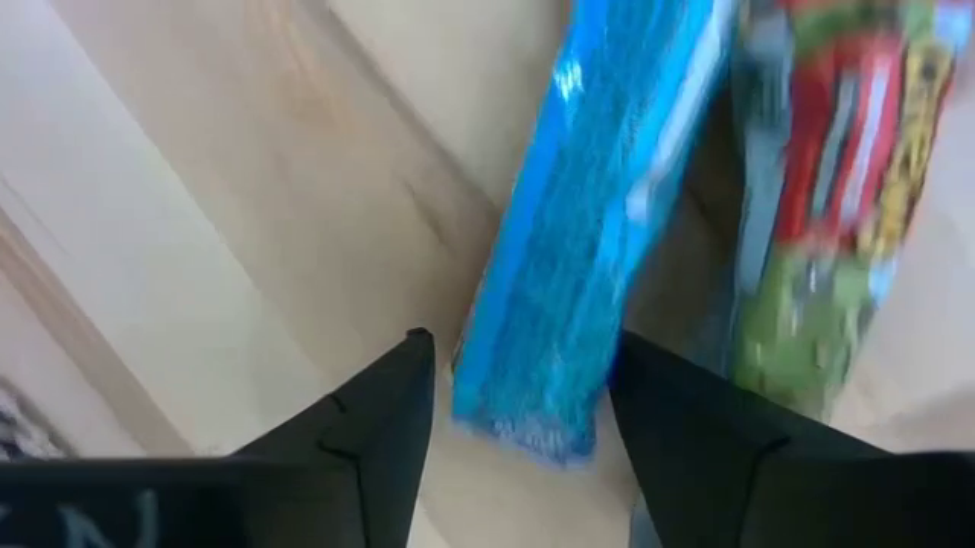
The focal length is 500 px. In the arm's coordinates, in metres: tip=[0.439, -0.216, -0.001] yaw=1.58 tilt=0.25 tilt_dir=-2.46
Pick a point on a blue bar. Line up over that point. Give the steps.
Blue bar: pixel (587, 259)
Where the gripper would land: (532, 354)
Gap right in the image ≈ 0.010 m
Gap up in the image ≈ 0.025 m
Image right, in the arm's axes = (cos(yaw), sin(yaw)) = (cos(1.58), sin(1.58)) = (-0.009, 1.000)
Image up, in the arm's axes = (-sin(yaw), cos(yaw)) = (-1.000, -0.009)
Move = gap right × image right + gap up × image up = 0.010 × (-0.009, 1.000) + 0.025 × (-1.000, -0.009) = (-0.025, 0.010) m
Target = tip + move = (0.439, -0.216) + (-0.025, 0.010) = (0.414, -0.206) m
Length of the move = √((-0.025)² + 0.010²) = 0.027 m
Lined up before the move (within 0.02 m)? 0.027 ≥ 0.02, so no
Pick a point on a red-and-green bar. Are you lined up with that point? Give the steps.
Red-and-green bar: pixel (808, 200)
Where the gripper would land: (532, 354)
Gap right in the image ≈ 0.042 m
Gap up in the image ≈ 0.035 m
Image right, in the arm's axes = (cos(yaw), sin(yaw)) = (cos(1.58), sin(1.58)) = (-0.009, 1.000)
Image up, in the arm's axes = (-sin(yaw), cos(yaw)) = (-1.000, -0.009)
Move = gap right × image right + gap up × image up = 0.042 × (-0.009, 1.000) + 0.035 × (-1.000, -0.009) = (-0.035, 0.042) m
Target = tip + move = (0.439, -0.216) + (-0.035, 0.042) = (0.404, -0.174) m
Length of the move = √((-0.035)² + 0.042²) = 0.055 m
Lined up (within 0.02 m)? 0.055 ≥ 0.02, so no
